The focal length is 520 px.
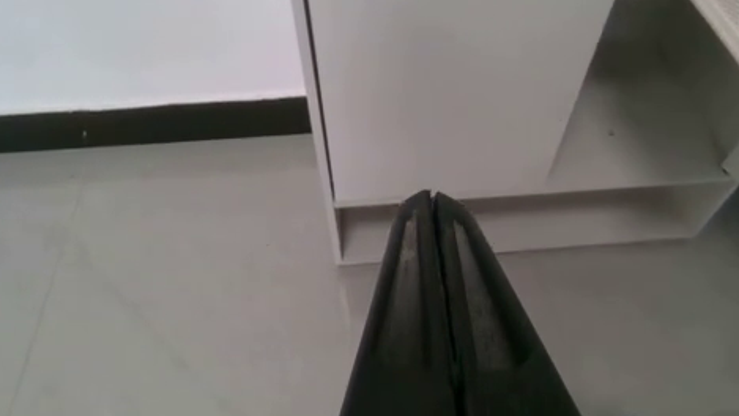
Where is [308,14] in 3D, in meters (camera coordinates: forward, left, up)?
(0.350, 0.041, 0.127)

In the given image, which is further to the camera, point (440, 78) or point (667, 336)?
point (667, 336)

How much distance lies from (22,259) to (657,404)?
719 mm

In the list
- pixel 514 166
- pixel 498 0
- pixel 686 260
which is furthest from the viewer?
pixel 686 260

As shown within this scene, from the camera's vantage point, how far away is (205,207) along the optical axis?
2.138ft

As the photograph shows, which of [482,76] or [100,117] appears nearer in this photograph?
[482,76]

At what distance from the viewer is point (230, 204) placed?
65.5 centimetres

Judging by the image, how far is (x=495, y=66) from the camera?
1.287ft

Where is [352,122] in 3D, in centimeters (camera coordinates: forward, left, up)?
(42.4, 1.5, 6.9)

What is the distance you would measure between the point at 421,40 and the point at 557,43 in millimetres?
102

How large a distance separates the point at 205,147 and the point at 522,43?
0.47m

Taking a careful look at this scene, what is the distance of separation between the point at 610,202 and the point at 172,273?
1.740 feet

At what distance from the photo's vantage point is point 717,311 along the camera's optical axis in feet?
1.84

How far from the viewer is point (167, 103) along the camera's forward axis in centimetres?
66.3

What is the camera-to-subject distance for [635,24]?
0.60m

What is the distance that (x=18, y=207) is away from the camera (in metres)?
0.66

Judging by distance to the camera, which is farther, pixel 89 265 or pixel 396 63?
pixel 89 265

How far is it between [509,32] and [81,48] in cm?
48.9

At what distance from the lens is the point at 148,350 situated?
546mm

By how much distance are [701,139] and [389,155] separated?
342 millimetres

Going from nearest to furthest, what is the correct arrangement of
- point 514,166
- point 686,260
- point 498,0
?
1. point 498,0
2. point 514,166
3. point 686,260

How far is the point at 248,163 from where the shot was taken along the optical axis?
691 mm

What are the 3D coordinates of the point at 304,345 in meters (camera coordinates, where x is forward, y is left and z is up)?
(0.548, 0.070, -0.148)
